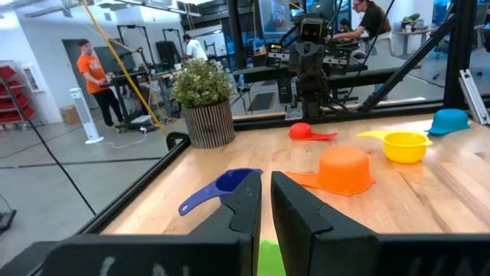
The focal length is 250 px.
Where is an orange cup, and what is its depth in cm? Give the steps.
Location: (344, 179)
Edges: (324, 152), (334, 193)
Apparent size = √((334 − 324)² + (193 − 152)²) = 42 px
Physical size ≈ 7.1 cm
Distance = focal length × physical size / apparent size = 250 × 7.1 / 42 = 42.3 cm
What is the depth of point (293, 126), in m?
0.66
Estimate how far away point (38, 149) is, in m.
4.25
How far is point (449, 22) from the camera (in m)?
0.58
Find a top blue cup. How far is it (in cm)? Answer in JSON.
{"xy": [449, 122], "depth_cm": 54.4}
